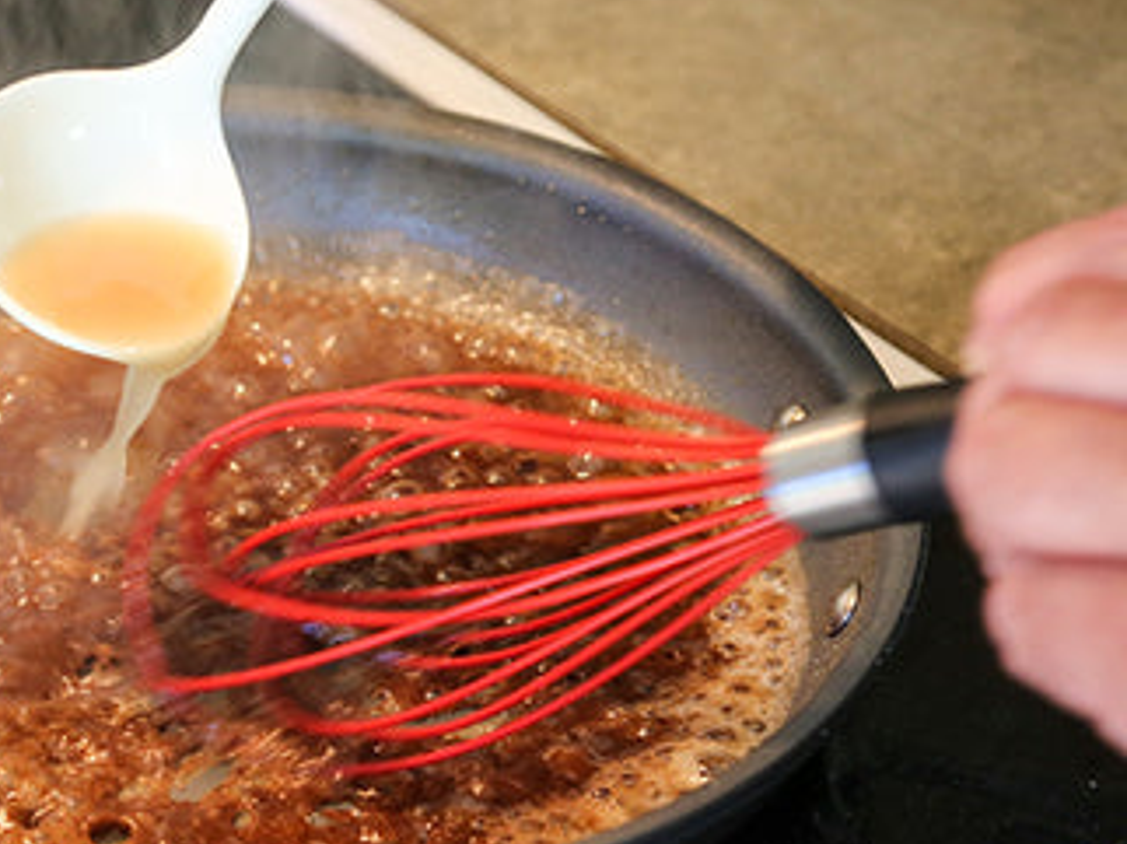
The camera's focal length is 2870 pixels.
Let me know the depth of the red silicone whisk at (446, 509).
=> Looking through the camera, the red silicone whisk at (446, 509) is about 0.648m away.
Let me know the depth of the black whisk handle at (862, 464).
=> Looking through the camera, the black whisk handle at (862, 464) is about 0.491m away.
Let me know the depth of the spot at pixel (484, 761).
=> Looking through the camera, the spot at pixel (484, 761) is about 0.589m away.
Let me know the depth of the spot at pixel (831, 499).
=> Looking through the camera, the spot at pixel (831, 499) is about 0.496m away.
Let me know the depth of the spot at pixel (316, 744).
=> Looking through the camera, the spot at pixel (316, 744) is about 0.592m away.
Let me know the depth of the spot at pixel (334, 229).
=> Looking through the camera, the spot at pixel (334, 229) is about 0.720m away.
